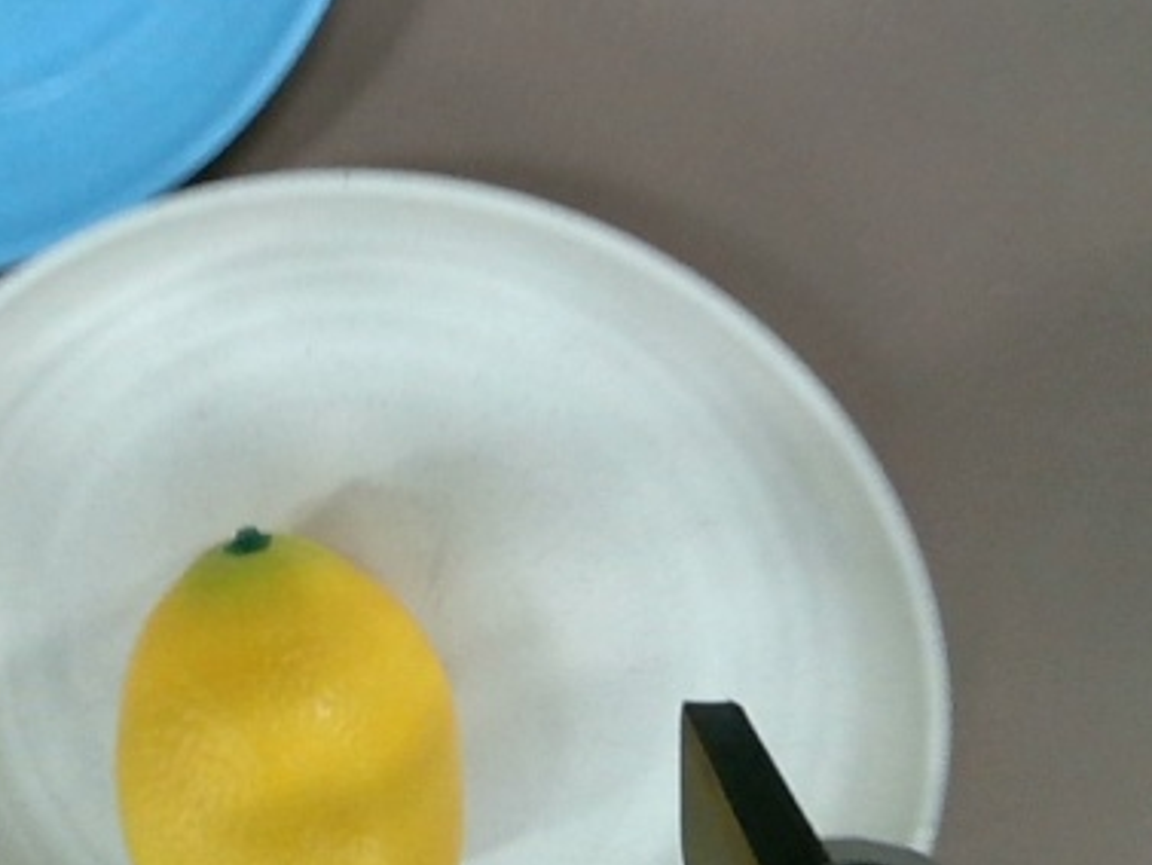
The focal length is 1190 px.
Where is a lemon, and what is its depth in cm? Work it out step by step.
Pixel: (291, 762)
Edge pixels: (114, 768), (462, 768)
Apparent span = 462 - 114 = 348 px
True span ~ 6.1 cm
Depth = focal length * true span / apparent span = 1190 * 6.1 / 348 = 20.9 cm
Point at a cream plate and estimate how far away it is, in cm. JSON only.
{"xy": [646, 444], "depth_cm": 22.1}
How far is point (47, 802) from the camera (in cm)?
24.9
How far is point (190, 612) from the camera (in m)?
0.208
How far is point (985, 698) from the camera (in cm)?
24.6
